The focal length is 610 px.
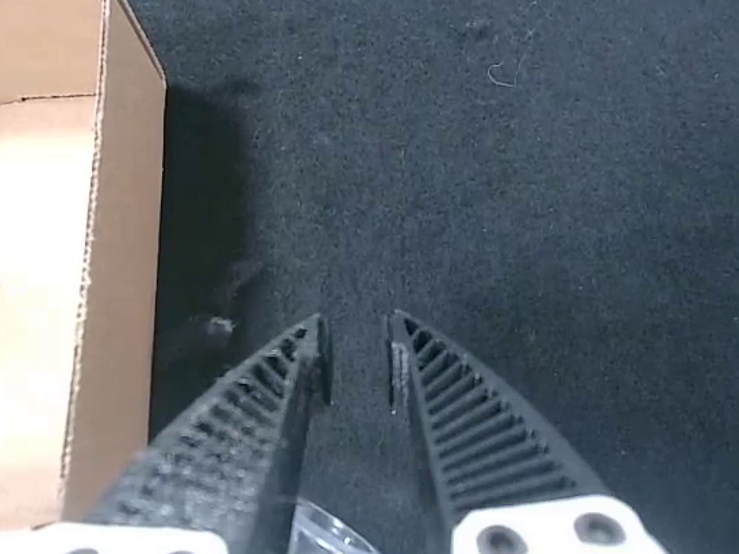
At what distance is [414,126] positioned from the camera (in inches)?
8.22

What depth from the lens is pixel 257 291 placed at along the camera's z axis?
0.195m

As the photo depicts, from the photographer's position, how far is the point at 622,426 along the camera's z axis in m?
0.174

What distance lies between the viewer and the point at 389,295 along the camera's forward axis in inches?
7.53

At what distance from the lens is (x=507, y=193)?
19.9 cm

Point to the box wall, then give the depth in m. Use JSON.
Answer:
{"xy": [112, 250], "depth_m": 0.165}

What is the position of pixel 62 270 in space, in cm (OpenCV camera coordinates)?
(-9.9, -0.2, 20.3)

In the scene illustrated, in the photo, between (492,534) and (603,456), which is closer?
(492,534)

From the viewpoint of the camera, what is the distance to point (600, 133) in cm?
20.3

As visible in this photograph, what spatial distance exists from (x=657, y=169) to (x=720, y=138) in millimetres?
25

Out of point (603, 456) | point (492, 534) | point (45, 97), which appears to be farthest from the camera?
point (45, 97)

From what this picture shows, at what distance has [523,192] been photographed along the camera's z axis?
19.8 cm

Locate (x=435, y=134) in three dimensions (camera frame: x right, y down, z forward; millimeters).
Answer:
(23, -49, 207)

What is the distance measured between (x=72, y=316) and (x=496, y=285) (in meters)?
0.134

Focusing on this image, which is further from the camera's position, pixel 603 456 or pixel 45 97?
pixel 45 97

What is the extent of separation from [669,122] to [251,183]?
0.142 metres

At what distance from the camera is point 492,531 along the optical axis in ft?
0.271

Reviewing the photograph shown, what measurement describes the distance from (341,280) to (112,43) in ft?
0.309
